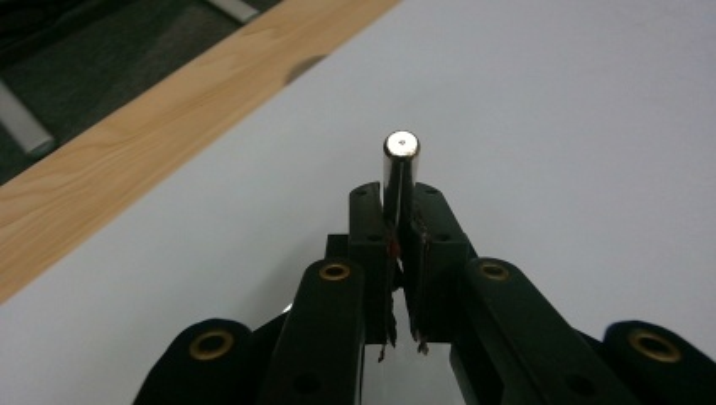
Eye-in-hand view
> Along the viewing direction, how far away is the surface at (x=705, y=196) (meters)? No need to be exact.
0.16 m
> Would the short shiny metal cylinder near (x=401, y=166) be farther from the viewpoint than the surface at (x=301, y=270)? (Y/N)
N
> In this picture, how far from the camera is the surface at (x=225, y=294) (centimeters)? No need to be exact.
15 cm
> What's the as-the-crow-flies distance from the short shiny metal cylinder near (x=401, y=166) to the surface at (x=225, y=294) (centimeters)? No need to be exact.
10 cm
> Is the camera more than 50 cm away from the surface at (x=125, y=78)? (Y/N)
Y
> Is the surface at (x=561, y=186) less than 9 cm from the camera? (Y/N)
N
